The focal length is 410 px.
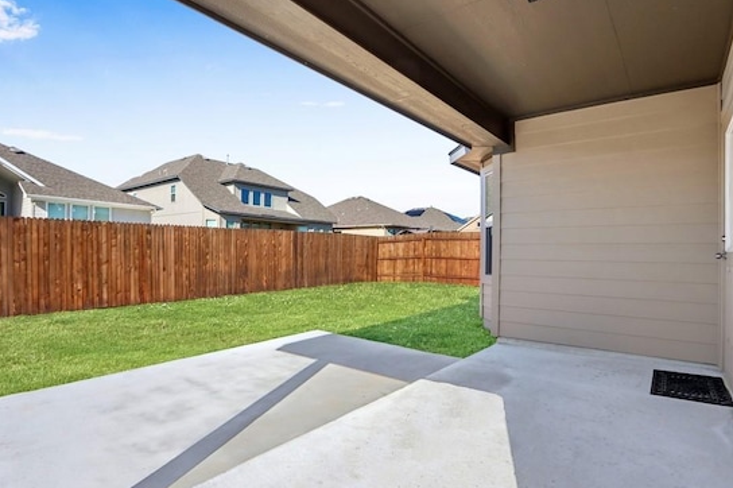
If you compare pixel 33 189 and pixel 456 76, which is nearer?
pixel 456 76

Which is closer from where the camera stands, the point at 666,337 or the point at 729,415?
the point at 729,415

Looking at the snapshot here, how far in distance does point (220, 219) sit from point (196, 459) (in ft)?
54.2

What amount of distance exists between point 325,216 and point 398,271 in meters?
10.7

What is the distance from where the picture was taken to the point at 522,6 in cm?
260

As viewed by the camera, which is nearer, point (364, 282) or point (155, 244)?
point (155, 244)

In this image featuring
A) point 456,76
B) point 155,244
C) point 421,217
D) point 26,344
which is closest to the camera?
point 456,76

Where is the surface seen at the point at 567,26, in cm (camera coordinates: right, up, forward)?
(138, 149, 283)

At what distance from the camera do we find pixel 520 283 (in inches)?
186

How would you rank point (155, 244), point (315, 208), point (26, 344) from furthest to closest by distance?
point (315, 208), point (155, 244), point (26, 344)

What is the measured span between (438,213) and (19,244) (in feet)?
104

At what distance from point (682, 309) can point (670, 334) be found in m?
0.26

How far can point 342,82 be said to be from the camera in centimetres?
326

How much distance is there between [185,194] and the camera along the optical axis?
18.1 metres

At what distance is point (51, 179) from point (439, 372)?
570 inches

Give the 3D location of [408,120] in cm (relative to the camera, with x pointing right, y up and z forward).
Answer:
(43, 122, 413)

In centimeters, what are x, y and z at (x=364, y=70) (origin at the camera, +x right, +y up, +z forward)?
(-1, 124, 299)

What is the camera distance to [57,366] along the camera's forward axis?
4.03m

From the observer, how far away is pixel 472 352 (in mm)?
4417

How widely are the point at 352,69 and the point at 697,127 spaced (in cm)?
316

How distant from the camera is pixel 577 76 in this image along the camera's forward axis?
365 cm

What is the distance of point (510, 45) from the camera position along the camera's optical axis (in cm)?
311

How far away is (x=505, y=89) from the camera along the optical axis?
399 cm
